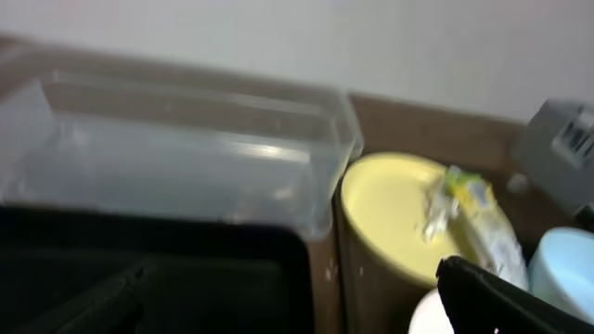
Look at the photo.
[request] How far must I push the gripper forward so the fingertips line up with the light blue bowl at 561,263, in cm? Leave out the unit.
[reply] 15.5
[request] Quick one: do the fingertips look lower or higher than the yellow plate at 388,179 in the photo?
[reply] lower
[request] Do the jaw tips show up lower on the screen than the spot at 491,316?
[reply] no
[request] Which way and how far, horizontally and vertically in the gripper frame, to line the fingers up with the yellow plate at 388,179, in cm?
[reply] right by 11.0 / down by 10.5
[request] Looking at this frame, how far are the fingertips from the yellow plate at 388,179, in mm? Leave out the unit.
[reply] 299
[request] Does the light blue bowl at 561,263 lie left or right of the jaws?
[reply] right
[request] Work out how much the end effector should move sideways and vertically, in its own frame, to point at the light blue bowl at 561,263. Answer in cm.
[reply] right by 26.2 / down by 14.5
